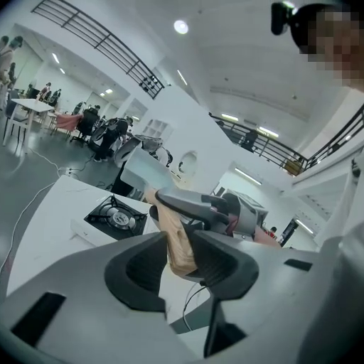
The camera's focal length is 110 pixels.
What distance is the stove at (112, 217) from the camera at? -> 0.35 meters
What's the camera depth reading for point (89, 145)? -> 2.43 meters
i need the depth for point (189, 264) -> 0.10 meters
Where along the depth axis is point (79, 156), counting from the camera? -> 1.90 meters
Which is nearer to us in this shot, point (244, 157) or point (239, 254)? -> Point (239, 254)
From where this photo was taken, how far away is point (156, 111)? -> 3.17 meters
